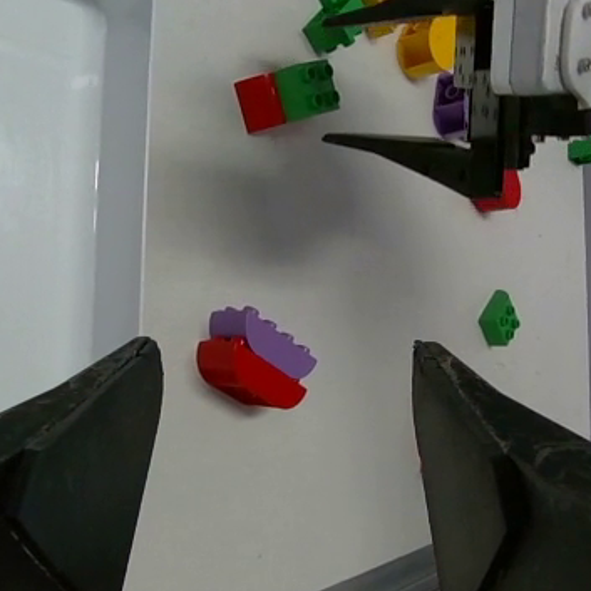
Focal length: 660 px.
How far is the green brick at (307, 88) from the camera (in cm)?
37.9
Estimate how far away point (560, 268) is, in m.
0.756
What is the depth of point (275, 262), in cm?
42.1
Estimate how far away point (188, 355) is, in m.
0.368
